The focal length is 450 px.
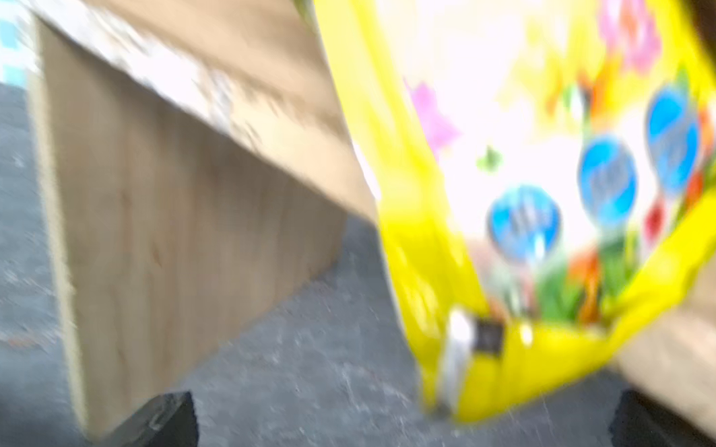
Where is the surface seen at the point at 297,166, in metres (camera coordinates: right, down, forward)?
(-0.012, -0.011, 0.094)

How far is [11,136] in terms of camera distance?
45.7 cm

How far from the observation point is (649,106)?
0.056m

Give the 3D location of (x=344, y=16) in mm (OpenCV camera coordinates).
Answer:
(-2, -27, 61)

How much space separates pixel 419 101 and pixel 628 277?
0.117 ft

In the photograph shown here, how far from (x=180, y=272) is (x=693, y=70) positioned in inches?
9.32

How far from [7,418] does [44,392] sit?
0.056 feet

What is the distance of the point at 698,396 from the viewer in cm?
6.1

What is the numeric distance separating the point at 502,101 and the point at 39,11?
148mm

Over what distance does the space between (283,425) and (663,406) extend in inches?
9.28

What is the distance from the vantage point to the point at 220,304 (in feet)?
0.947

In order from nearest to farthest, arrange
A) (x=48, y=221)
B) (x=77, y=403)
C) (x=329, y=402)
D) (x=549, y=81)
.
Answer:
(x=549, y=81), (x=48, y=221), (x=77, y=403), (x=329, y=402)

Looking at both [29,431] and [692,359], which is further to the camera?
[29,431]

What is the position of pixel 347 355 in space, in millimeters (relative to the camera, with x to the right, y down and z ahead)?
(-5, 83, 324)

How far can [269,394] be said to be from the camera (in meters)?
0.292

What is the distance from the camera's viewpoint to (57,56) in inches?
5.97

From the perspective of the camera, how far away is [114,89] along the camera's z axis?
17.1cm

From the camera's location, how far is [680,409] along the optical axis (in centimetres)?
6.4

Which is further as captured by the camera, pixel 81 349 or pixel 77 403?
pixel 77 403

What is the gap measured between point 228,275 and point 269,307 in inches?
2.59

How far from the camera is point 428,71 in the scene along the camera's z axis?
5.4 cm

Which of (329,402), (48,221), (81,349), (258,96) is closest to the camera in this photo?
(258,96)

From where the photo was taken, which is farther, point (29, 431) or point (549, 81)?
point (29, 431)
